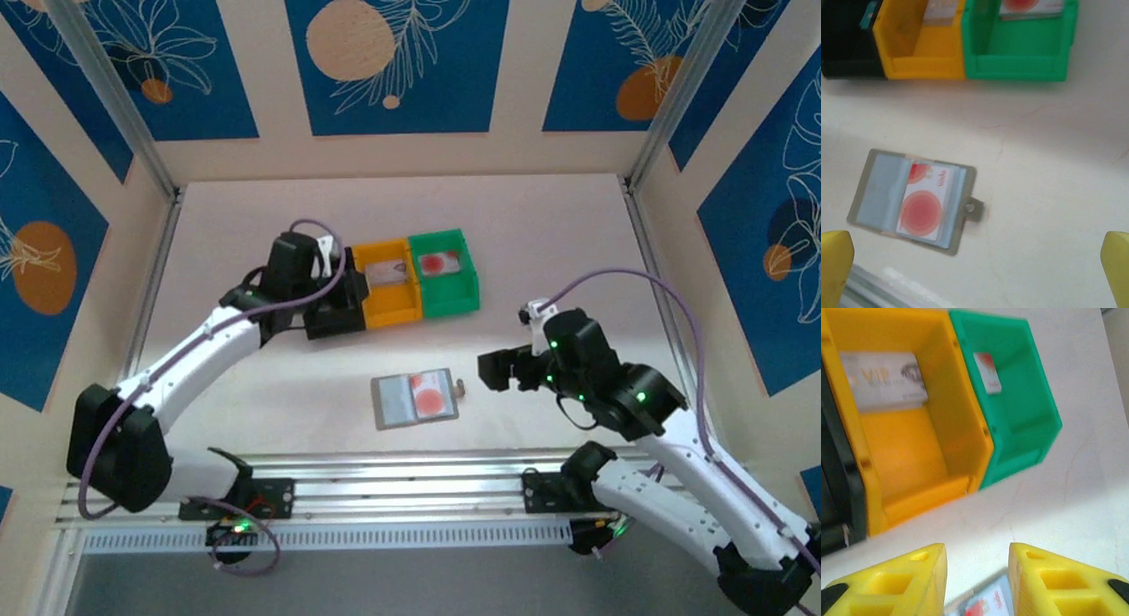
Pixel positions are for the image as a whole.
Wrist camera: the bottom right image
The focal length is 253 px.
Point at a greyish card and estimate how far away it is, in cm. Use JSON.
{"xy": [883, 388], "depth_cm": 25.4}
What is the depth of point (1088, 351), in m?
0.557
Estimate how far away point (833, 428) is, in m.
0.160
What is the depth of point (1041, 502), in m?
0.380
